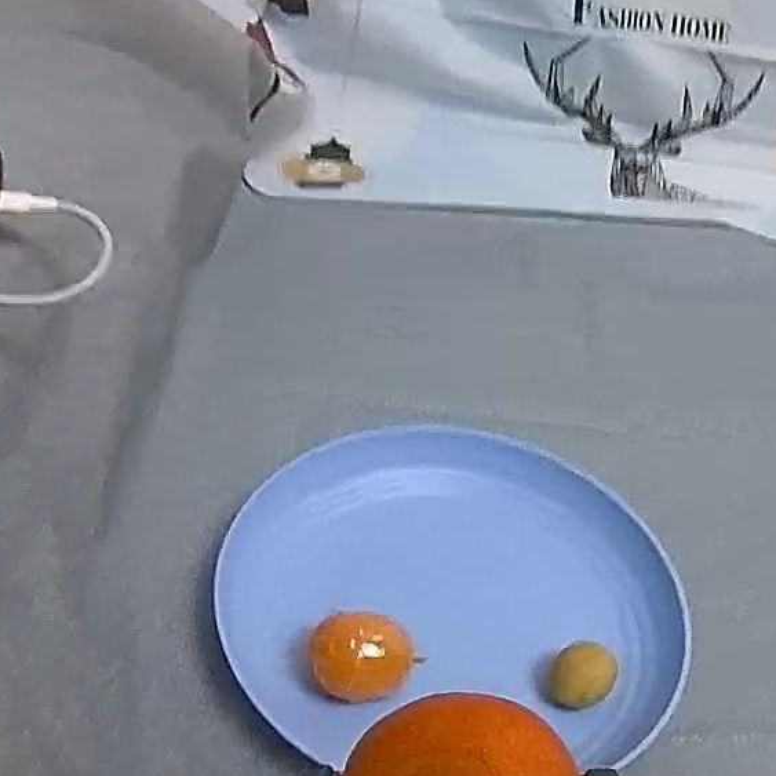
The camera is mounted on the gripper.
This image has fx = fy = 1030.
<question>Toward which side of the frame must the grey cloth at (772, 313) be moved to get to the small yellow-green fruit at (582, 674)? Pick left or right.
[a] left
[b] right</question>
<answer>a</answer>
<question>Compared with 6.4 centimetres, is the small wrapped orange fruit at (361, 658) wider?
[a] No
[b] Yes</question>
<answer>a</answer>
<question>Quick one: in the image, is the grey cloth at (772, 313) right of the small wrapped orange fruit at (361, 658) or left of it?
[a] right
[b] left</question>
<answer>a</answer>
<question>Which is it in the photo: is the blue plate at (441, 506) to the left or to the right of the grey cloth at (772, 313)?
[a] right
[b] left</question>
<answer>b</answer>
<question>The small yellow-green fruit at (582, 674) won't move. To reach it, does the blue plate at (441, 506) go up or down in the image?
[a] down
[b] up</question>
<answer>a</answer>
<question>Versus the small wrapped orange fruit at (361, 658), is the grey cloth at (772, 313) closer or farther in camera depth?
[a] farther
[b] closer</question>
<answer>a</answer>
